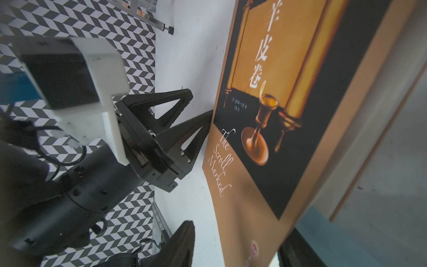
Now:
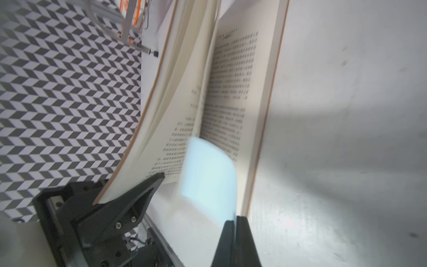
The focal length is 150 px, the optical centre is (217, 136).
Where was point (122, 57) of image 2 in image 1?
[137, 41]
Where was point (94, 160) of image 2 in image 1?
hidden
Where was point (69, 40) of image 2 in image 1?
[80, 20]
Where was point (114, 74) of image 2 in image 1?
[128, 60]
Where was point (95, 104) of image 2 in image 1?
hidden
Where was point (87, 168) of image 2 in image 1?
hidden
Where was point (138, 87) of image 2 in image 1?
[154, 74]
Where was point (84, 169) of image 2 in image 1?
hidden
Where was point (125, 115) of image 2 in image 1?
hidden
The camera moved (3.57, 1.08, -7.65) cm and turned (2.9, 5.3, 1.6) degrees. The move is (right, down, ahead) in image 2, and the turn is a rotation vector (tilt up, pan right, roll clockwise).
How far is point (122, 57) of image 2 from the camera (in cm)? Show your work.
Match in image 1: (137, 41)
Lens distortion: small, but non-square pixels can throw off triangulation
Estimated depth ≈ 62.1 cm
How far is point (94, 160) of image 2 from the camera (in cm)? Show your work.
Match in image 1: hidden, so can't triangulate
Estimated depth ≈ 56.4 cm
